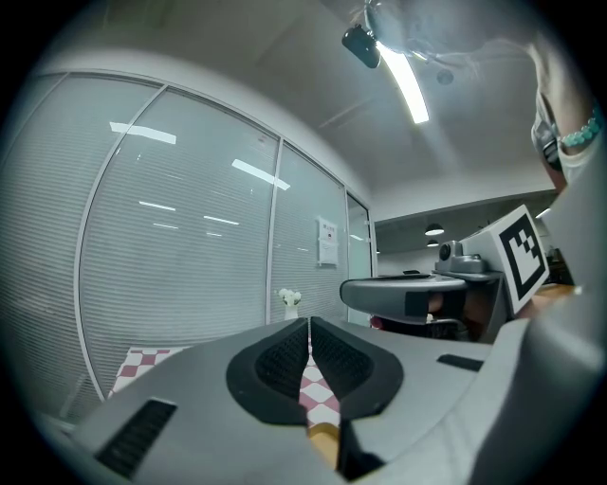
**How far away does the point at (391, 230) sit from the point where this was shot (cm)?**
452.6 cm

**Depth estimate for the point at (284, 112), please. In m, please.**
1.224 m

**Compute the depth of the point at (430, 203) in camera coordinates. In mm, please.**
1891 mm

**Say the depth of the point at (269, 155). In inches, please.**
41.8 in

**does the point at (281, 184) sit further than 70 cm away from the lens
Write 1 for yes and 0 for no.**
1

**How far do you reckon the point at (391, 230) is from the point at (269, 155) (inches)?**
188.1 in

